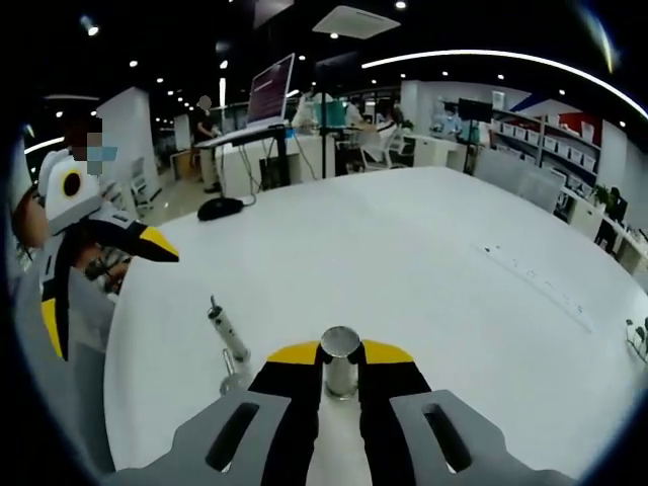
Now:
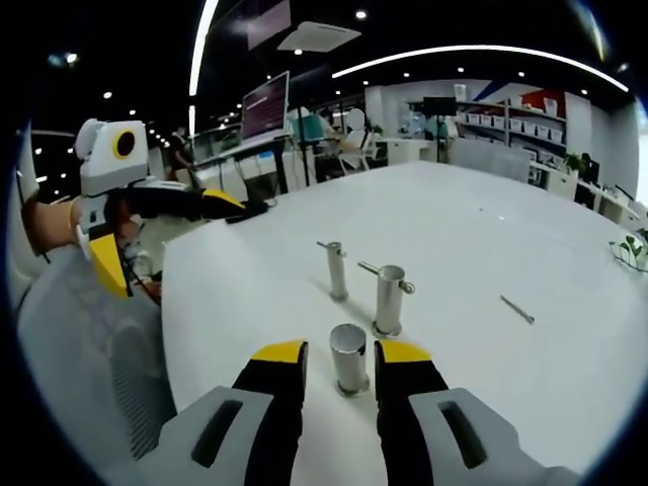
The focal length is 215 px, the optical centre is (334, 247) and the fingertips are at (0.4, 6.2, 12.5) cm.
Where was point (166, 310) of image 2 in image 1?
[119, 309]
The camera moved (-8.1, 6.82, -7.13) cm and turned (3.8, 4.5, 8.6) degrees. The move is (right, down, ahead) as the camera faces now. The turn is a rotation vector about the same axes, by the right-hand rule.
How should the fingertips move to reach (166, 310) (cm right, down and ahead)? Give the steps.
In image 1: (119, 309)
Lens distortion: too large to triangulate
Depth by eye: about 21.1 cm
Right of the camera: about -22.2 cm
Down from the camera: about 8.4 cm
From the fingertips = (right, down, depth) - fingertips = (-22.2, 8.4, 21.1) - (0.4, 6.2, 12.5) = (-22.6, 2.2, 8.6) cm
Between the fingers? no
